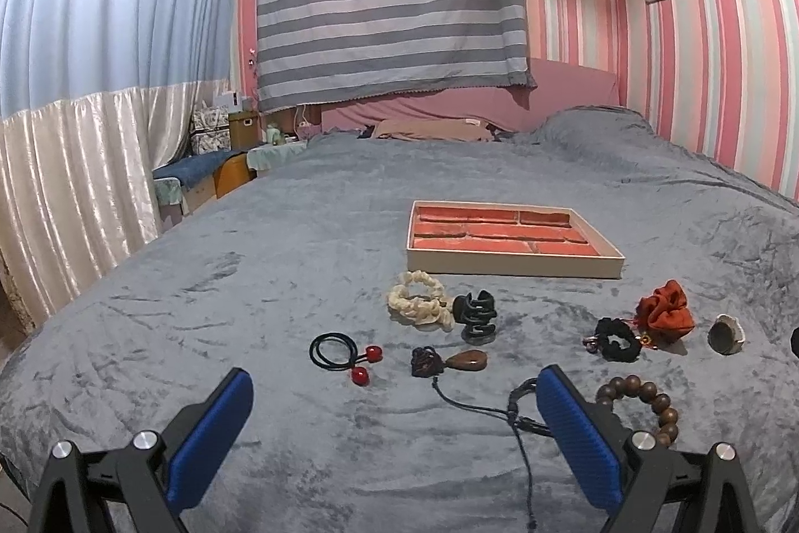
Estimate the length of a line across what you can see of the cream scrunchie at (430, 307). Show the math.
Real span ≈ 7.8 cm
Edges: (397, 284), (453, 320)
Apparent span = √((453 - 397)² + (320 - 284)²) = 67 px
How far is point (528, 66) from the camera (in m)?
1.788
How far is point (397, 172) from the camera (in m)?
1.050
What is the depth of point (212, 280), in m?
0.465
